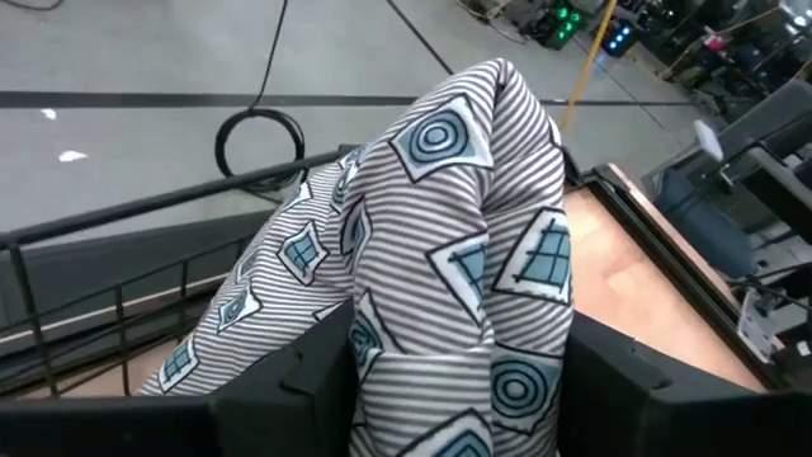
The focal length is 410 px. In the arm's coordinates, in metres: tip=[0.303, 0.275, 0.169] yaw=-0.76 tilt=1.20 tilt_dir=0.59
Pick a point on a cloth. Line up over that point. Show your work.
Cloth: pixel (421, 230)
Going straight down, the gripper lands at: (447, 304)
Gap right in the image: about -0.026 m
Gap up in the image: about -0.013 m (as if seen from straight overhead; perspective puts the point's pixel above the landing spot)
Image right, in the arm's axes = (cos(yaw), sin(yaw)) = (cos(-0.76), sin(-0.76)) = (0.725, -0.689)
Image up, in the arm's axes = (-sin(yaw), cos(yaw)) = (0.689, 0.725)
Move = gap right * image right + gap up * image up = -0.026 * (0.725, -0.689) + (-0.013) * (0.689, 0.725) = (-0.028, 0.008) m
Target = tip + move = (0.303, 0.275) + (-0.028, 0.008) = (0.275, 0.283) m
Distance to move = sqrt((-0.028)^2 + 0.008^2) = 0.029 m
Lined up before moving (within 0.02 m)? 0.029 >= 0.02, so no
